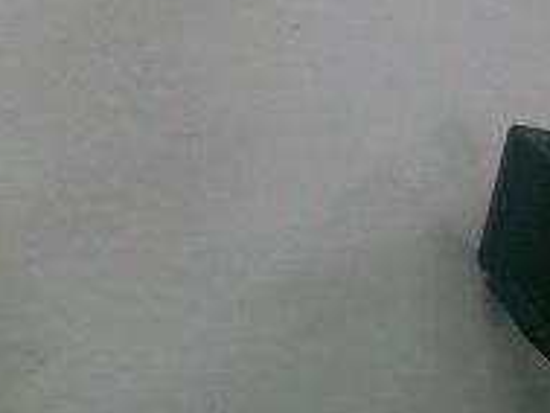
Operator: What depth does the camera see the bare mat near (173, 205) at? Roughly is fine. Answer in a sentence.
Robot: From the viewpoint of this photo, the bare mat near (173, 205) is 10 centimeters away.
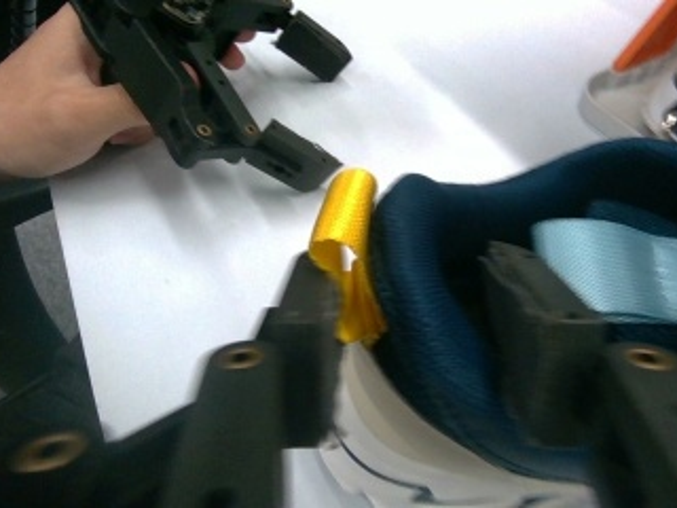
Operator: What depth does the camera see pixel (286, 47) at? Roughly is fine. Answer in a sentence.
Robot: From the viewpoint of this photo, pixel (286, 47) is 27 centimeters away.
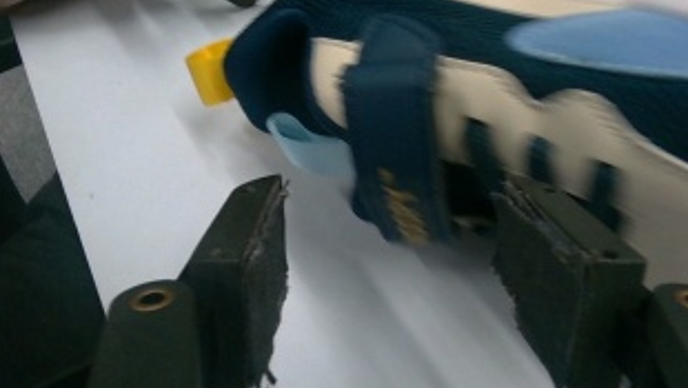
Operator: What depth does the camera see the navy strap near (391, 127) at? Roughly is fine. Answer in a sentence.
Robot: From the viewpoint of this photo, the navy strap near (391, 127) is 13 centimeters away.
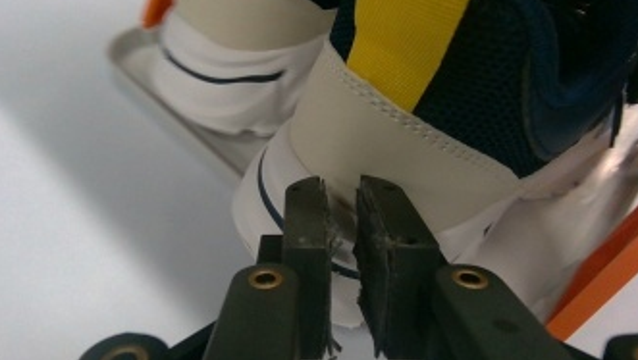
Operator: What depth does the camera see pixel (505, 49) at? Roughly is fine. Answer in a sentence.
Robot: From the viewpoint of this photo, pixel (505, 49) is 10 centimeters away.
